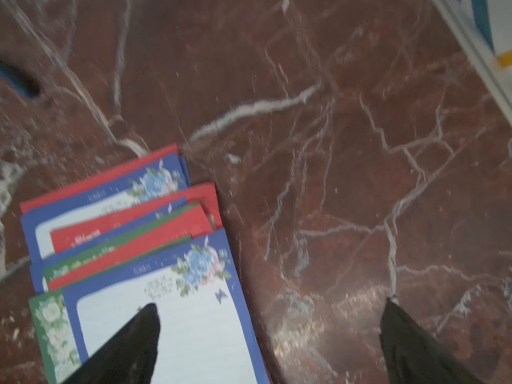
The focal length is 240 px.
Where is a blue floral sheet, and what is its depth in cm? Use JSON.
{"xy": [160, 178], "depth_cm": 23.0}
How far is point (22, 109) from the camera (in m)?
0.249
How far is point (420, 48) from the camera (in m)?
0.218
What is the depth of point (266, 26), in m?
0.231
